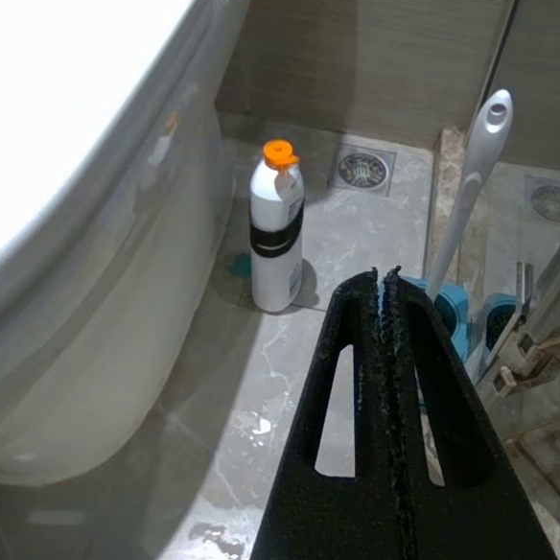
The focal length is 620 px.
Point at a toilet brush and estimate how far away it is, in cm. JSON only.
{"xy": [475, 171], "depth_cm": 44.7}
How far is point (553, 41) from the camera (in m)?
0.732
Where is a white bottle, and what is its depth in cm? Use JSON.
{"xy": [276, 234], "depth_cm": 65.2}
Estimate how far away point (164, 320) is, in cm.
70.8
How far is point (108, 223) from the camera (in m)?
0.396
